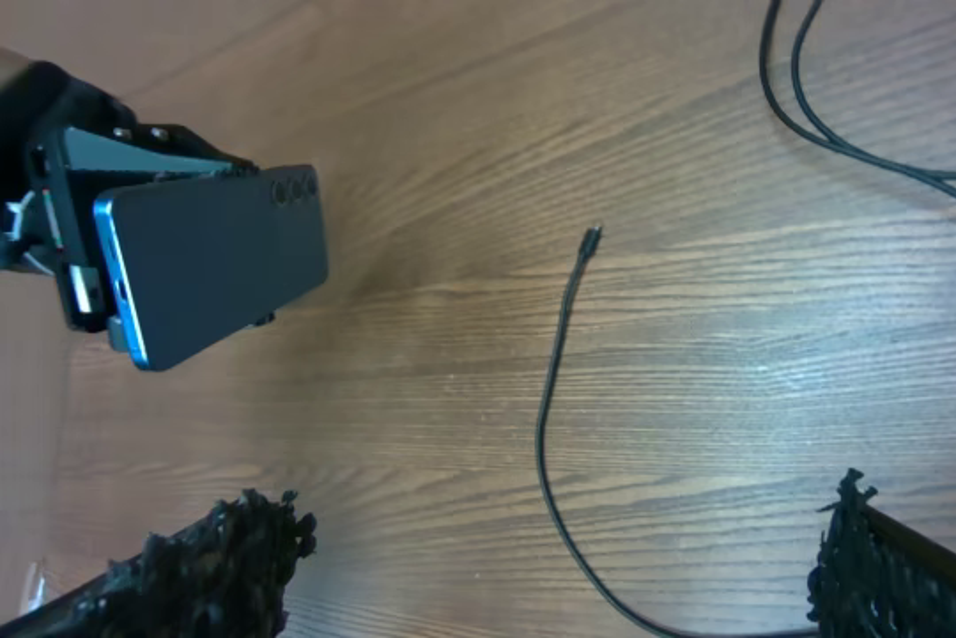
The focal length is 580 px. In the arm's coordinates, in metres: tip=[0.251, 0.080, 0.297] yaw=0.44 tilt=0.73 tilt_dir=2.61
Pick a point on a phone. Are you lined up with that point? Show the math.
Phone: pixel (215, 240)
Spot straight below the gripper: (780, 438)
Offset right in the picture ≈ -0.223 m
Offset up in the picture ≈ 0.096 m
Picture right, in the arm's axes = (cos(yaw), sin(yaw)) = (cos(0.44), sin(0.44)) = (0.905, 0.426)
Picture up, in the arm's axes = (-sin(yaw), cos(yaw)) = (-0.426, 0.905)
Move = offset right * picture right + offset up * picture up = -0.223 * (0.905, 0.426) + 0.096 * (-0.426, 0.905) = (-0.243, -0.008) m
Goal = tip + move = (0.251, 0.080) + (-0.243, -0.008) = (0.008, 0.072) m
Length of the move = sqrt((-0.243)^2 + (-0.008)^2) = 0.243 m
Lined up (within 0.02 m)? 0.243 >= 0.02, so no
